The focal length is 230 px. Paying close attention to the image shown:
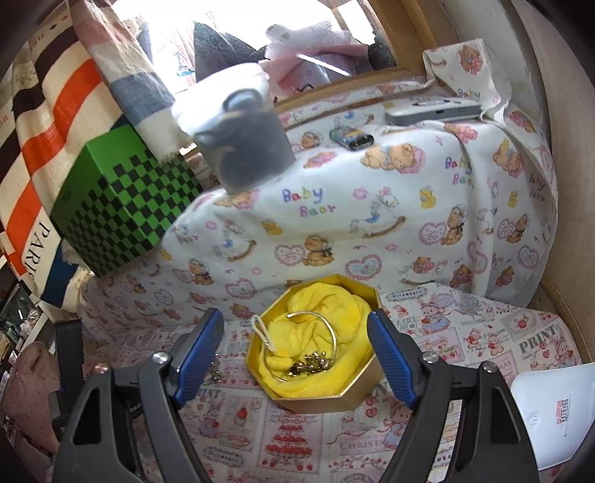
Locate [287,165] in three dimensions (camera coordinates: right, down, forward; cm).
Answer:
(-0.8, -7.7, 19.5)

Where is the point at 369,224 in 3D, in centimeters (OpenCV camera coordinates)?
(5.9, -2.1, 17.5)

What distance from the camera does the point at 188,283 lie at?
9.90 inches

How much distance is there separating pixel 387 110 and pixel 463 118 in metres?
0.087

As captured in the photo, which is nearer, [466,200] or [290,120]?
[466,200]

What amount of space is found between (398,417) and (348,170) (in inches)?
7.27

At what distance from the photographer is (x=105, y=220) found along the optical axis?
176 mm

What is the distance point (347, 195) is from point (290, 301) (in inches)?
4.41

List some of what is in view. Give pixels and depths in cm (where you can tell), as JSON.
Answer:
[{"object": "grey translucent container", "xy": [242, 145], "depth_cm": 17.1}, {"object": "gold chain", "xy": [311, 364]}, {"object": "green checked box", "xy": [119, 212], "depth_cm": 17.0}, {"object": "bangle", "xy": [327, 320]}, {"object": "phone", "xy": [433, 112], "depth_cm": 14.6}]

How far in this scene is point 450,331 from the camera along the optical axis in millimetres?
159

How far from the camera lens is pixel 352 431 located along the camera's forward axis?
0.410 ft

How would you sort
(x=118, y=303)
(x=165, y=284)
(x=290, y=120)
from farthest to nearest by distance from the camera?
(x=118, y=303) → (x=165, y=284) → (x=290, y=120)

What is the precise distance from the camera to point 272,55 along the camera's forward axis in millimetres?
262

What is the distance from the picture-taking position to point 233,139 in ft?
0.546

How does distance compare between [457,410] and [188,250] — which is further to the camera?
[188,250]

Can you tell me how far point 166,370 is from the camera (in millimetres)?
64

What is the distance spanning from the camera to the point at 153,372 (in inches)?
2.36

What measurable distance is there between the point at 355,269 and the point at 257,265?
97 mm
